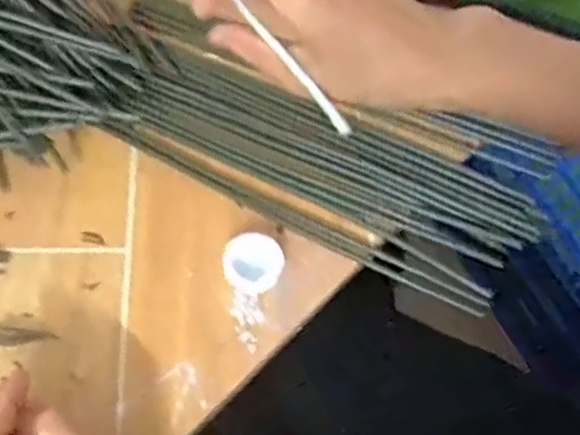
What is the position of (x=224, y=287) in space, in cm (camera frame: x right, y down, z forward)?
(-3.9, 4.1, 38.3)

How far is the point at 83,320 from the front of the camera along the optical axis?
363 millimetres

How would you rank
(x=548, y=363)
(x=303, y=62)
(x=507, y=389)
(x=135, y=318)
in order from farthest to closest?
(x=548, y=363) > (x=507, y=389) > (x=135, y=318) > (x=303, y=62)

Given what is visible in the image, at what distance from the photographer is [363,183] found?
1.376 ft

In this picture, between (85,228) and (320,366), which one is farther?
(320,366)

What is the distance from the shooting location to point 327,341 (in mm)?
541

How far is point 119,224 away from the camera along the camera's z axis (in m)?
0.39

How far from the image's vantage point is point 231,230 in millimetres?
399

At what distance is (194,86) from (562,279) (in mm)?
664

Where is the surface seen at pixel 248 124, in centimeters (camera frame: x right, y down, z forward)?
(-2.9, -5.9, 43.1)

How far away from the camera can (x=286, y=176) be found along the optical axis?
1.370 ft

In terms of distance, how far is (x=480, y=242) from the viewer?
1.349ft

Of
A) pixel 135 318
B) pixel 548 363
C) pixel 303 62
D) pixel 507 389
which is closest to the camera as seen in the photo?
pixel 303 62

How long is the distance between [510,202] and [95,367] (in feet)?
0.83

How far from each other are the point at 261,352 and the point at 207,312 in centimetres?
3.7

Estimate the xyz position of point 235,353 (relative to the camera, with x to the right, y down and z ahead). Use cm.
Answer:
(-3.2, 7.6, 36.8)

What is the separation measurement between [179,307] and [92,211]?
0.271 ft

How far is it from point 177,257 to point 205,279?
0.86 inches

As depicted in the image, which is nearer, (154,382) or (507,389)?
(154,382)

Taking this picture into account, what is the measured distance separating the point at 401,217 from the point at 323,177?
0.05 metres

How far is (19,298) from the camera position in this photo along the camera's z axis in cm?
36.5

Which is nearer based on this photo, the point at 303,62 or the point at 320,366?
the point at 303,62

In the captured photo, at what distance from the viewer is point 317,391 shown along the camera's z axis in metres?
0.54
